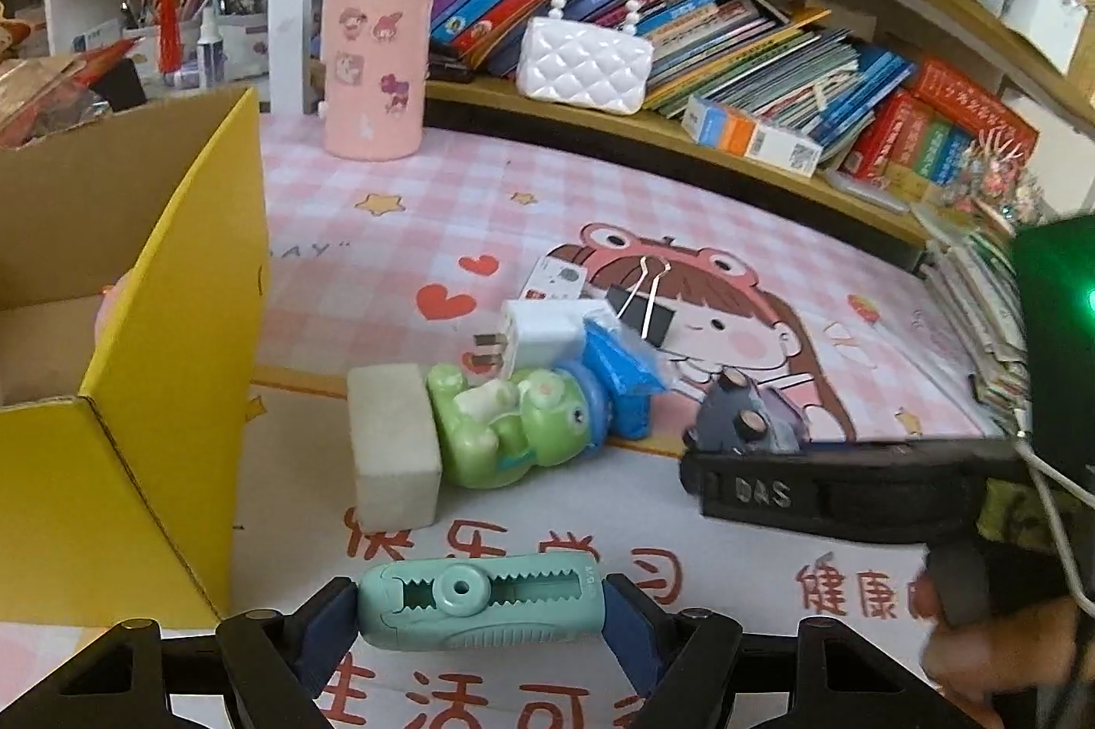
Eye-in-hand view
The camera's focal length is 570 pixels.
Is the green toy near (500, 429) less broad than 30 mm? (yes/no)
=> no
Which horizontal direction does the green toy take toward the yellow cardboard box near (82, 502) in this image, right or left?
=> left
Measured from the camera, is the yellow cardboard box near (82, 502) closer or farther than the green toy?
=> closer
